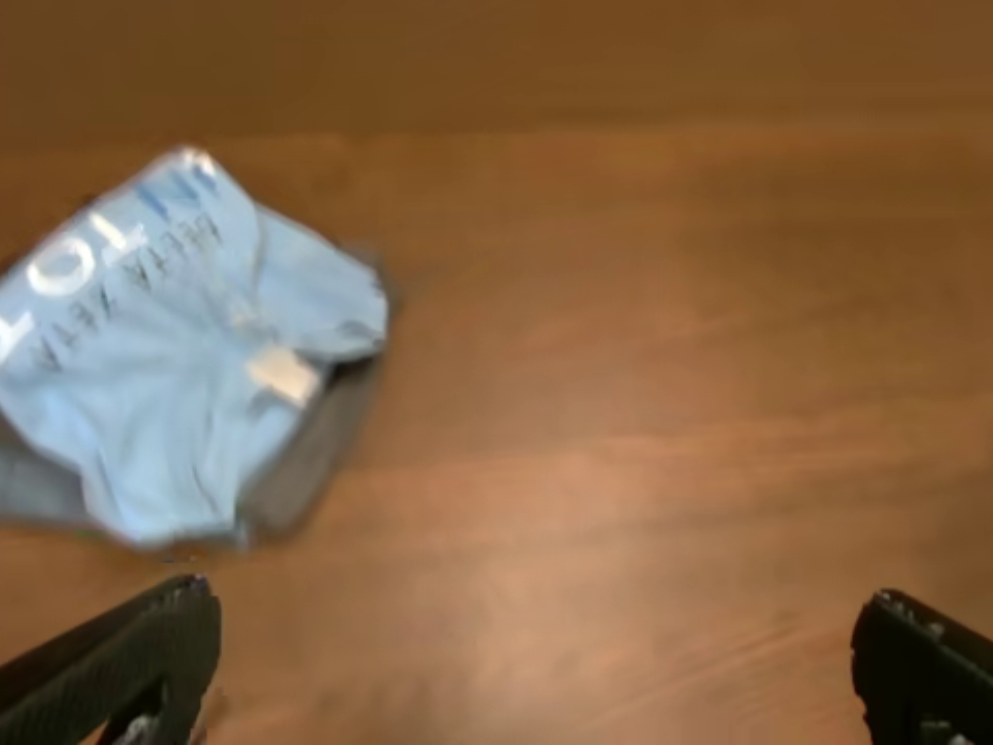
**I'd like the distance from the camera to the white tag.**
~46.2 centimetres.

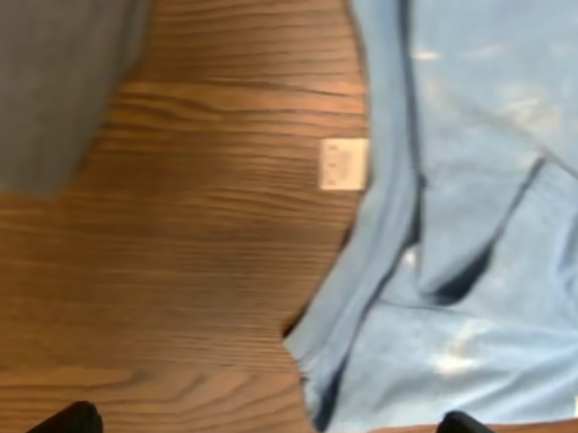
**I'd like the distance from the camera to the white tag.**
~23.7 centimetres.

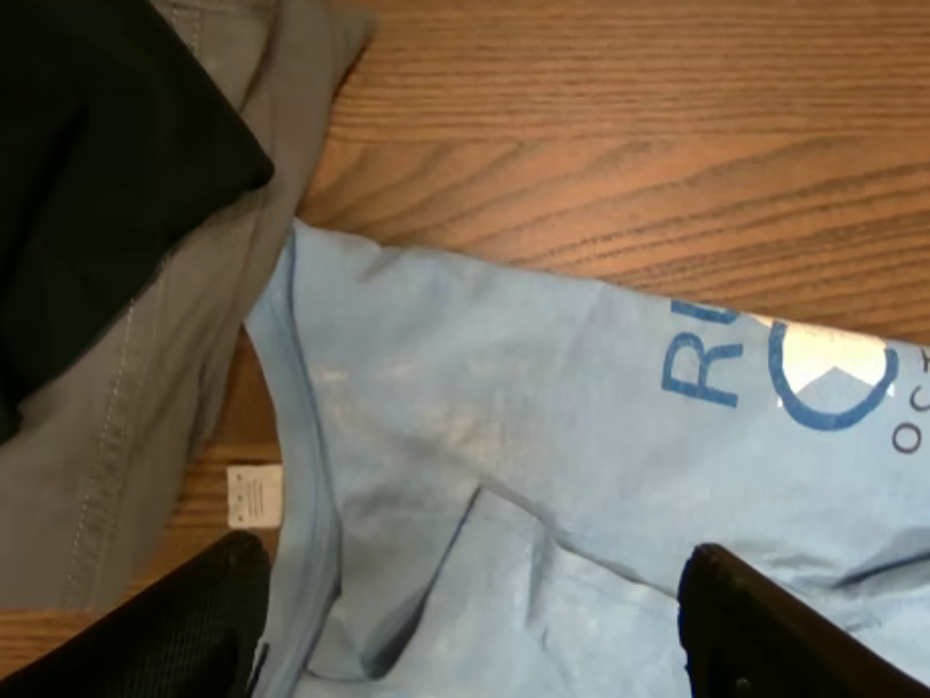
**I'd like the distance from the camera to the white tag at (255,492).**
~27.6 centimetres.

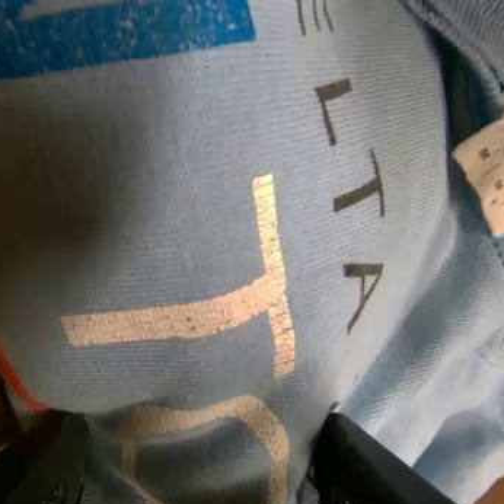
**I'd like the distance from the camera to the white tag.**
~12.1 centimetres.

